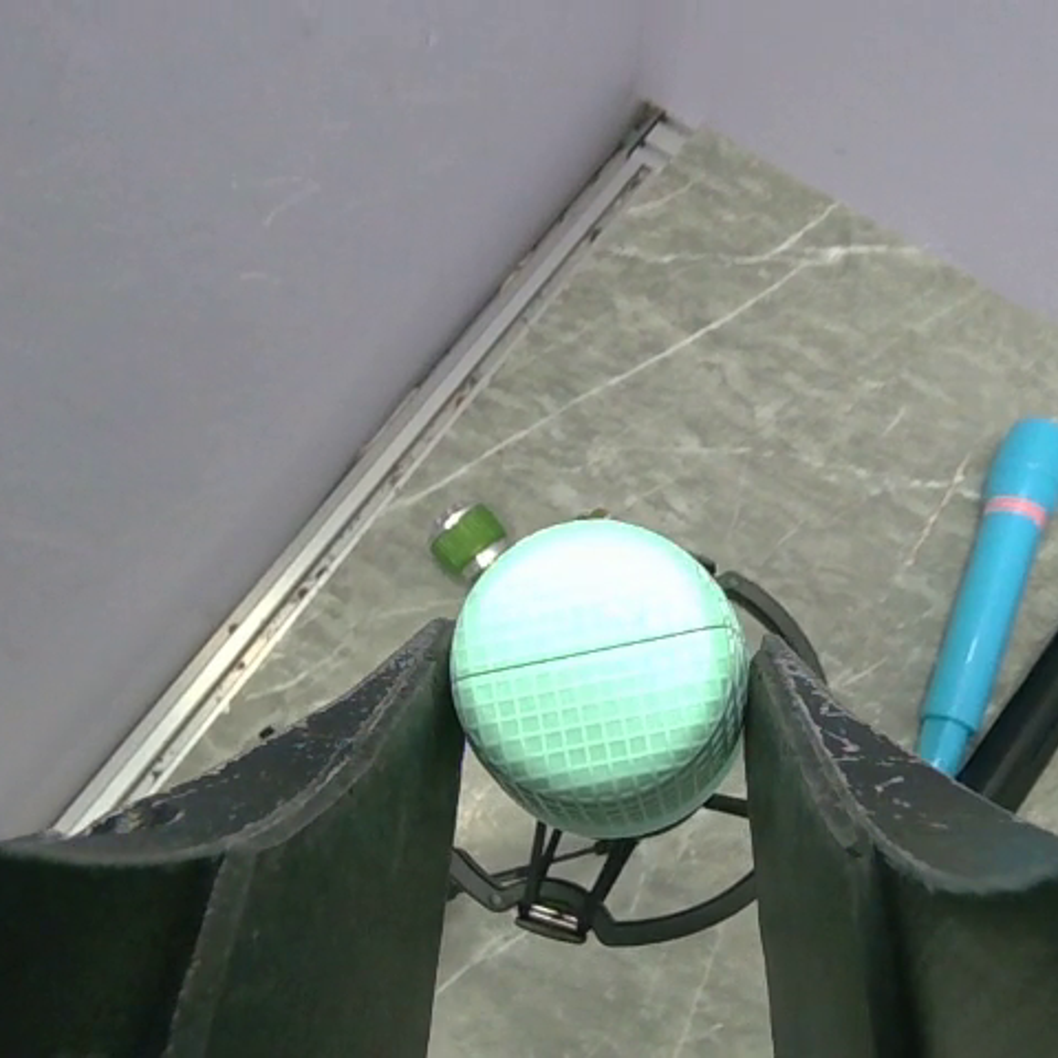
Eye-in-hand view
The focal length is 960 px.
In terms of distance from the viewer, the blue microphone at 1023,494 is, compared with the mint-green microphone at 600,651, farther.
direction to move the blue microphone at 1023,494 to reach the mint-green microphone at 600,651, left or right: left
